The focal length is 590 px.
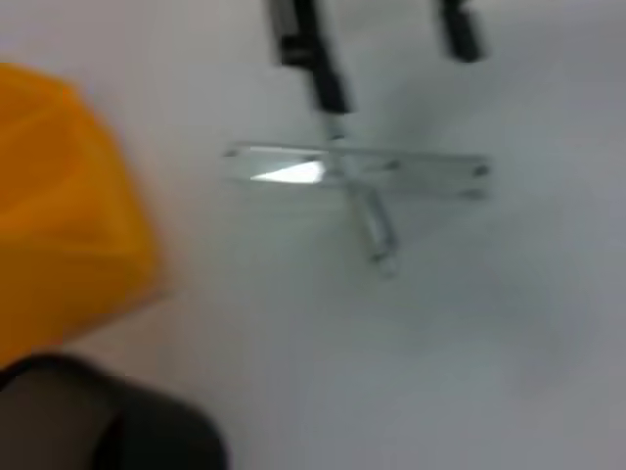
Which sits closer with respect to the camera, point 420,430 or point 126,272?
point 420,430

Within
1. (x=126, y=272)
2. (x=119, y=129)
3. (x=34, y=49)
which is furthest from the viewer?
(x=34, y=49)

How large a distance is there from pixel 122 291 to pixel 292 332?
10.3cm

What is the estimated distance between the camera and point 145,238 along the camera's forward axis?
1.218ft

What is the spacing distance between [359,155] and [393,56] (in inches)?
3.01

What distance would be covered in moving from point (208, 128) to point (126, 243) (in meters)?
0.107

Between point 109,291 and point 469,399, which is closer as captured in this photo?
point 469,399

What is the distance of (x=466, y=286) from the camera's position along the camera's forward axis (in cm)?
31.6

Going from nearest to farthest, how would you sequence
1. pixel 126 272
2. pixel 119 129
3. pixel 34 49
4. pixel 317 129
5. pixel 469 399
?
1. pixel 469 399
2. pixel 126 272
3. pixel 317 129
4. pixel 119 129
5. pixel 34 49

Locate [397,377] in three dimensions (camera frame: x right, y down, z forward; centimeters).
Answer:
(4.7, 7.2, 30.7)

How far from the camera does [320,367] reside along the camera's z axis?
319mm

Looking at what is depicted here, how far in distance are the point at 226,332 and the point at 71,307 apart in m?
0.087

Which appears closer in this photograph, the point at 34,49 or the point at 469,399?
the point at 469,399

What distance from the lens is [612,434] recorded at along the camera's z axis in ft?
0.892

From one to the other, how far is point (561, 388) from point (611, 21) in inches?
8.80

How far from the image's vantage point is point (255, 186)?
14.87 inches

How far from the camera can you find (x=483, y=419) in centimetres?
28.8

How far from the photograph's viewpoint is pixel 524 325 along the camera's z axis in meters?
0.301

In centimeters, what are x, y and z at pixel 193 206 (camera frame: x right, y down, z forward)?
(-7.3, -2.0, 38.4)

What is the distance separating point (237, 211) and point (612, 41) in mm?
246

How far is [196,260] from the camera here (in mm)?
367

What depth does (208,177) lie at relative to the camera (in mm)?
390

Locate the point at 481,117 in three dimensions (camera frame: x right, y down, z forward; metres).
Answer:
(0.104, -0.072, 0.356)
